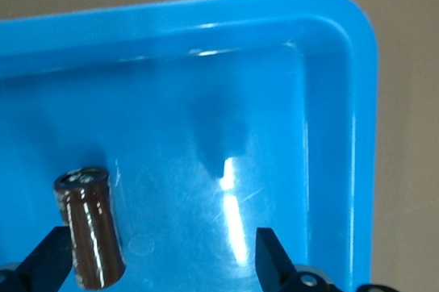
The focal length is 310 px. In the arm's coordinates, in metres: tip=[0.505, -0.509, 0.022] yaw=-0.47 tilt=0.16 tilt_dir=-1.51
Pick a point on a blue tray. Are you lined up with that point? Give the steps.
Blue tray: pixel (326, 35)
Going straight down, the gripper lands at: (162, 216)
Error right in the image: about 0.083 m
Error up in the image: about 0.106 m
Image right, in the arm's axes = (cos(yaw), sin(yaw)) = (cos(-0.47), sin(-0.47)) = (0.892, -0.453)
Image up, in the arm's axes = (-sin(yaw), cos(yaw)) = (0.453, 0.892)
Move = error right * image right + error up * image up = 0.083 * (0.892, -0.453) + 0.106 * (0.453, 0.892) = (0.122, 0.057) m
New position = tip + move = (0.505, -0.509) + (0.122, 0.057) = (0.627, -0.452) m
Length of the move = sqrt(0.122^2 + 0.057^2) = 0.135 m
Lined up (within 0.02 m)? 0.135 >= 0.02, so no
